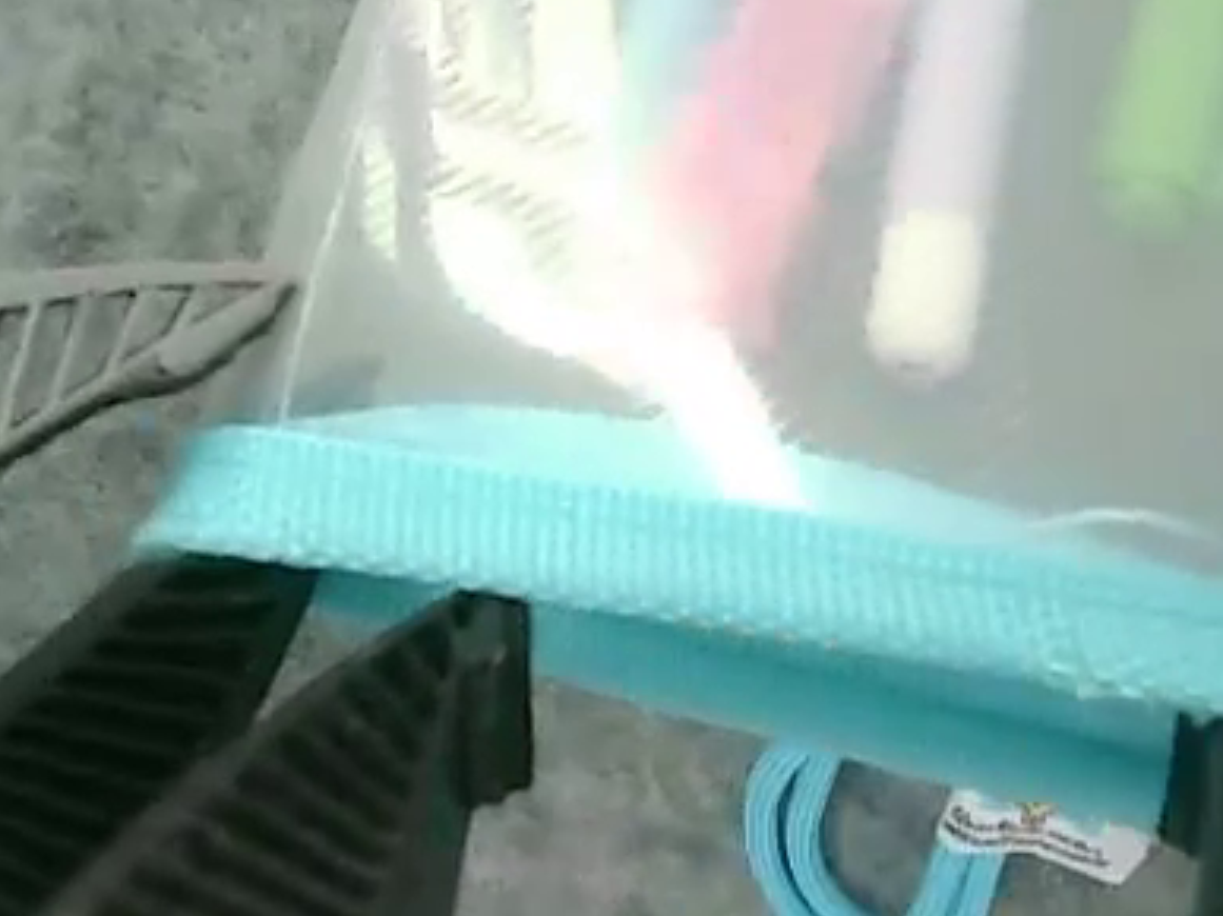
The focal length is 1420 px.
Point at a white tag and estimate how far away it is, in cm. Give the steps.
Location: (1104, 854)
Opposite edges: (944, 815), (1145, 858)
Apparent size = √((1145 − 944)² + (858 − 815)²) = 206 px
Actual size ≈ 3.6 cm
Distance from the camera = focal length × actual size ÷ apparent size = 1420 × 3.6 ÷ 206 = 24.8 cm
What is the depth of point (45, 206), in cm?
22.3
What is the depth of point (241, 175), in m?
0.222
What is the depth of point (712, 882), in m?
0.245
